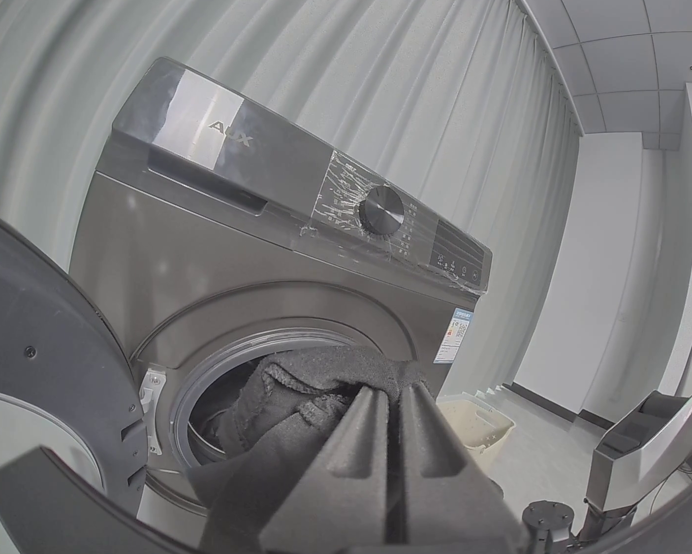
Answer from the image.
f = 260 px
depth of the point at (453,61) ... 0.909 meters
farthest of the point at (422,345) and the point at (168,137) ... the point at (422,345)
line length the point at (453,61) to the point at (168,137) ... 1.357 meters
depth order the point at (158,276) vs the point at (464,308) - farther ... the point at (464,308)
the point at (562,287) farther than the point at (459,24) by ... 1.052 meters
